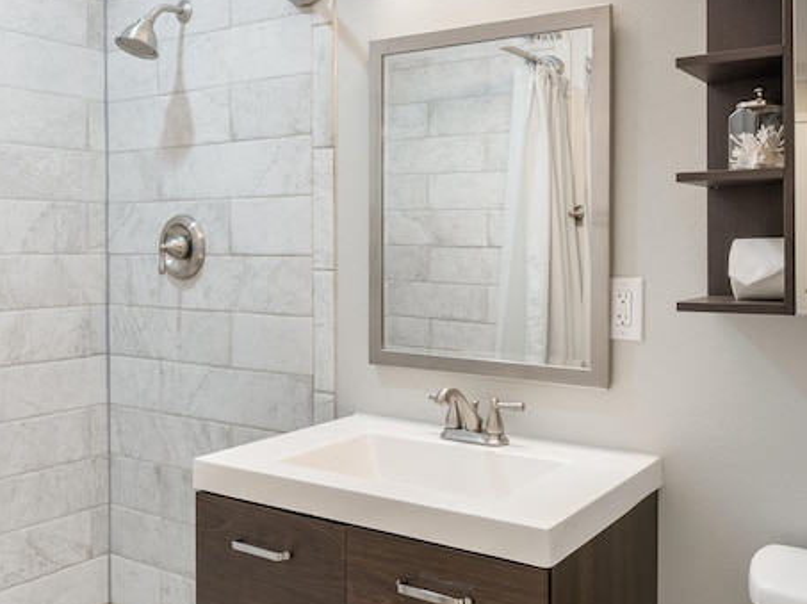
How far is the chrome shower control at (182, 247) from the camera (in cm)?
244.7
